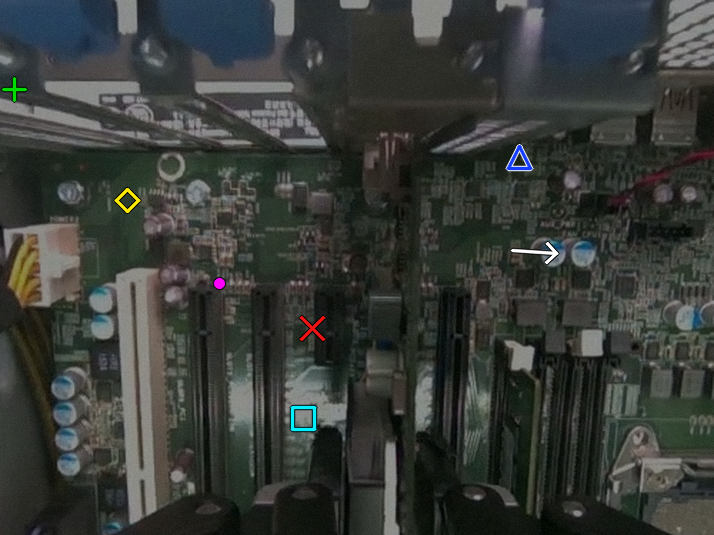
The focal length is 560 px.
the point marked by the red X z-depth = 189 millimeters
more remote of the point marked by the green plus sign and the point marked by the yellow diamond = The point marked by the yellow diamond
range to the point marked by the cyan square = 192 millimeters
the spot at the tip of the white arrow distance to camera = 179 millimeters
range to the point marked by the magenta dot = 186 millimeters
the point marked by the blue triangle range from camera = 181 millimeters
